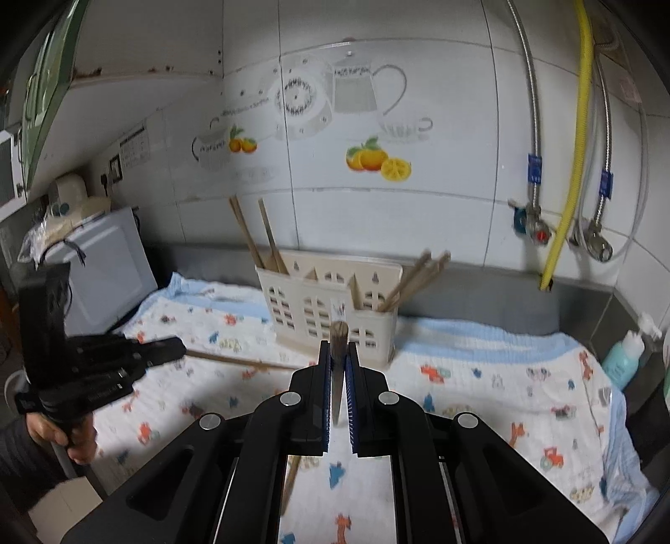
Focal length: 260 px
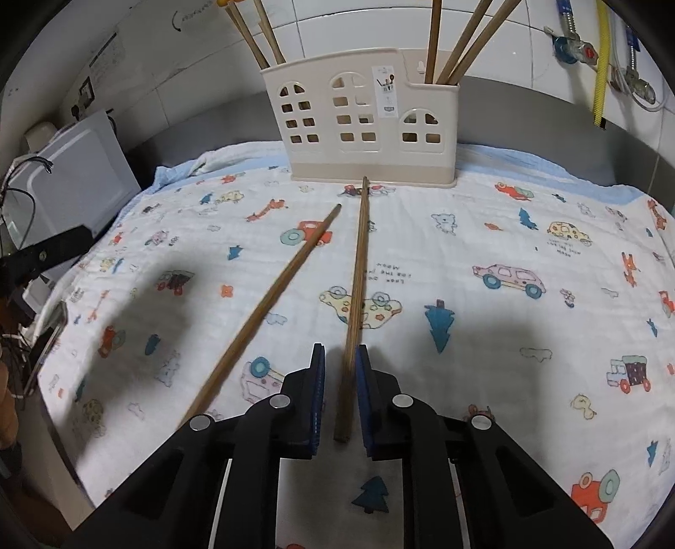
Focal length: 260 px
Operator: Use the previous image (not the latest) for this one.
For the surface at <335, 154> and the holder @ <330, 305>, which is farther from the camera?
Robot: the surface at <335, 154>
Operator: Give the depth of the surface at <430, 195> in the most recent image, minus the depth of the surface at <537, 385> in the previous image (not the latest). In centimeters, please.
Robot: -5.2 centimetres
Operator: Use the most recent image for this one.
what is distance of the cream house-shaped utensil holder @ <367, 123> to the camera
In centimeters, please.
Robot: 21.0 centimetres
